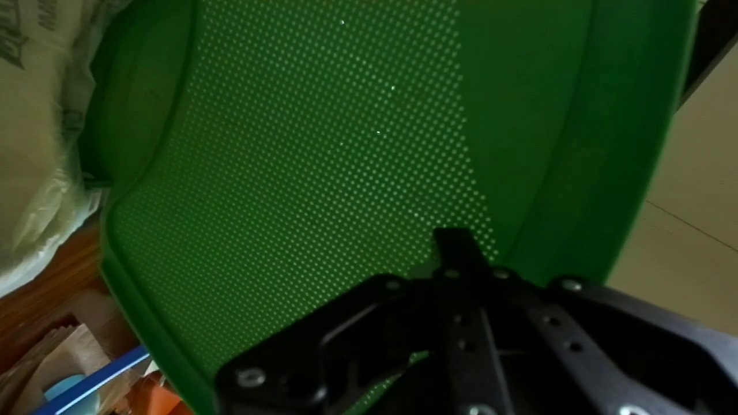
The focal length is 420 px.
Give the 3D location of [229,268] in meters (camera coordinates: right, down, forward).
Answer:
(-0.073, 0.030, 0.215)

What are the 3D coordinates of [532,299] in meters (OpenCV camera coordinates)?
(0.041, 0.023, 0.108)

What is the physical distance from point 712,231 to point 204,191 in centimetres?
126.7

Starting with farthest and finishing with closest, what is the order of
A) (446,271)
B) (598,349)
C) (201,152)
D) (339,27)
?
1. (201,152)
2. (339,27)
3. (446,271)
4. (598,349)

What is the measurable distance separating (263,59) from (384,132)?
6.5cm

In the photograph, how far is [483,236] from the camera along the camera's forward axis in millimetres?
175

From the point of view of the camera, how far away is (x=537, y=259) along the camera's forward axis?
16.5cm

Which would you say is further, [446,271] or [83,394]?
[83,394]

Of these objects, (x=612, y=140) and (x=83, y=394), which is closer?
(x=612, y=140)

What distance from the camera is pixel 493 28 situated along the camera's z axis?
0.160 m

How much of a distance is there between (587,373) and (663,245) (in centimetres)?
126.2

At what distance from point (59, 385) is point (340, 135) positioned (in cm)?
38.9

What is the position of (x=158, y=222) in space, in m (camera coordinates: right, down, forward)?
(-0.112, 0.007, 0.222)

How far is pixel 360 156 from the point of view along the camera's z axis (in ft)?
0.613

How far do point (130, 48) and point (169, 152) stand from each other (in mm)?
55

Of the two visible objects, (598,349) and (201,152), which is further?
(201,152)

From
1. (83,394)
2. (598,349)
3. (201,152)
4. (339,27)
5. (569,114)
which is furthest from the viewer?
(83,394)

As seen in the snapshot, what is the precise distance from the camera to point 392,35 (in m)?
0.174

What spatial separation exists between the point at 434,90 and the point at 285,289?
117 mm

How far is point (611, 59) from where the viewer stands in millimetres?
147

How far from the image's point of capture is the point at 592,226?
0.498 feet

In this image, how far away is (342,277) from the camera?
0.651ft

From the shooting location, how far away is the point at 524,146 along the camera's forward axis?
166 mm
